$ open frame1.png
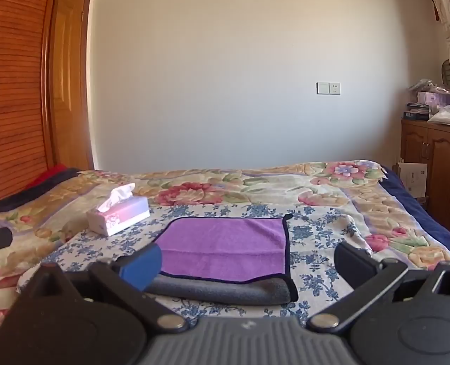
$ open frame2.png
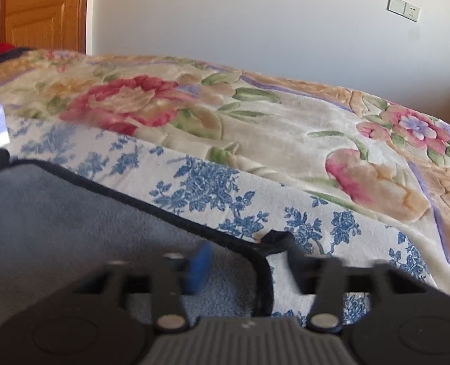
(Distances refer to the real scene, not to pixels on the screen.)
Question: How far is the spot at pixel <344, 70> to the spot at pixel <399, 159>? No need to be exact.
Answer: 97 cm

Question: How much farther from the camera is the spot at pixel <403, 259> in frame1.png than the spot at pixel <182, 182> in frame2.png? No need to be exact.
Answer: 17 cm

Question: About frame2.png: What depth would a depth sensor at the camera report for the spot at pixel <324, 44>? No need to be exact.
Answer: 111 cm

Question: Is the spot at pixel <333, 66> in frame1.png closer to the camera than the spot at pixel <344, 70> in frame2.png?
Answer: No

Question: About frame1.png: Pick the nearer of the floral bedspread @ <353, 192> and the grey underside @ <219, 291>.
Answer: The grey underside

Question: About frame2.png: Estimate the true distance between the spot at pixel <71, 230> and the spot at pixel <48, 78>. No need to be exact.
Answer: 62 cm

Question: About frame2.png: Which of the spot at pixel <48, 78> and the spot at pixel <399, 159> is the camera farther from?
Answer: The spot at pixel <48, 78>

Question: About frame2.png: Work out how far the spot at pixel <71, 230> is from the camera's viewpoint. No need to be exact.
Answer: 17 cm

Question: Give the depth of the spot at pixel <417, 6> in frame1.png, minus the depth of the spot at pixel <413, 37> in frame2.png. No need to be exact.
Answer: 38 cm

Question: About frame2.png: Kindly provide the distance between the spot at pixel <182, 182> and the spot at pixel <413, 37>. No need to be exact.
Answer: 136 cm

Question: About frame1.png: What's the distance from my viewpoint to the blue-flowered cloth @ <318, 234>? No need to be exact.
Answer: 52 cm

